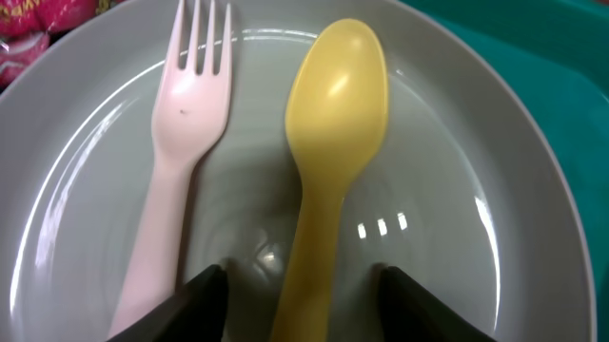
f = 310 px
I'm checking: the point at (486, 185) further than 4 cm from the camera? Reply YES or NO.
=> YES
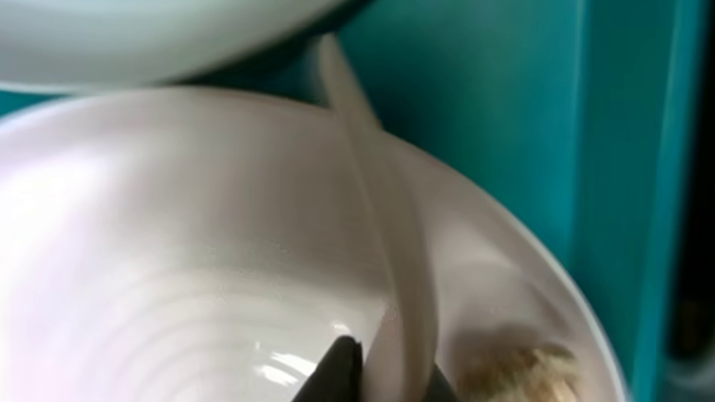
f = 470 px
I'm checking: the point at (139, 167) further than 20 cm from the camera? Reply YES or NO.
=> NO
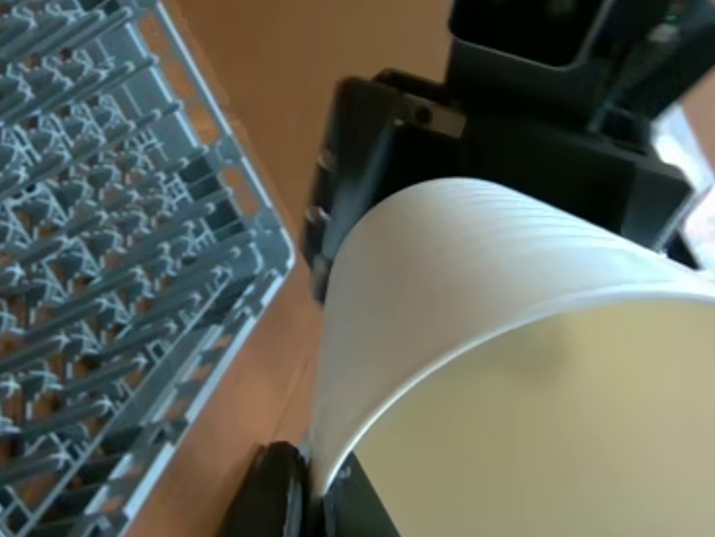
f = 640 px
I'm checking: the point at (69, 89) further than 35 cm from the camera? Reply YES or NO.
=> YES
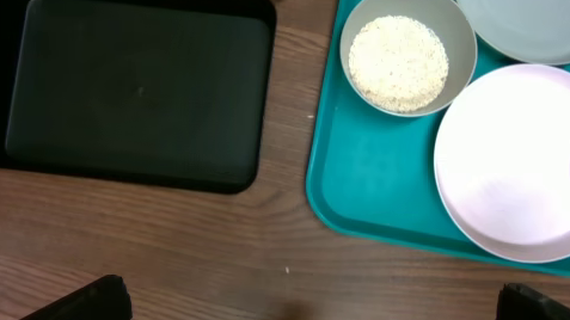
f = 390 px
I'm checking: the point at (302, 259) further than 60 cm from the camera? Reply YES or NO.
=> NO
